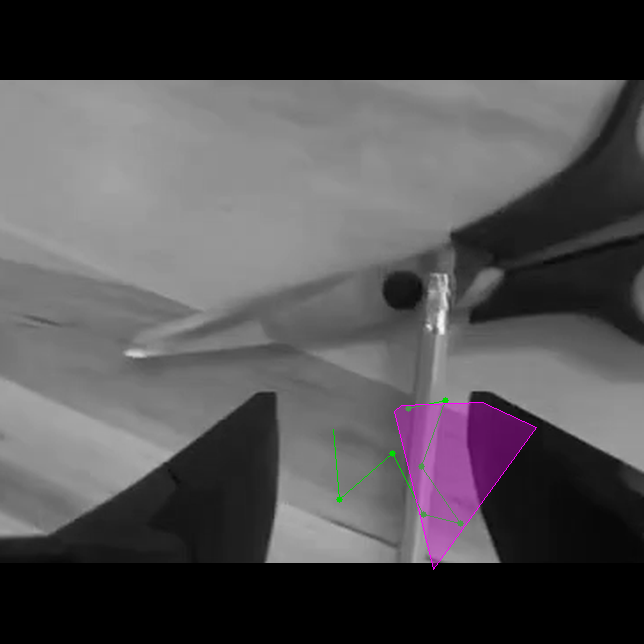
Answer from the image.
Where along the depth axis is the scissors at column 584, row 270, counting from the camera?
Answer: ~13.2 centimetres
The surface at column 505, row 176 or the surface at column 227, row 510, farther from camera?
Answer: the surface at column 505, row 176
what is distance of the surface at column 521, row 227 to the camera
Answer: ~13.3 centimetres
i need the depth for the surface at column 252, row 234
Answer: ~15.4 centimetres
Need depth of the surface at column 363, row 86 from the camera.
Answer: ~14.3 centimetres
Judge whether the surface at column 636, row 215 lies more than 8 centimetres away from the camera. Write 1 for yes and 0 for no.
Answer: 1
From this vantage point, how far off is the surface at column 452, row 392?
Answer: ~15.0 centimetres
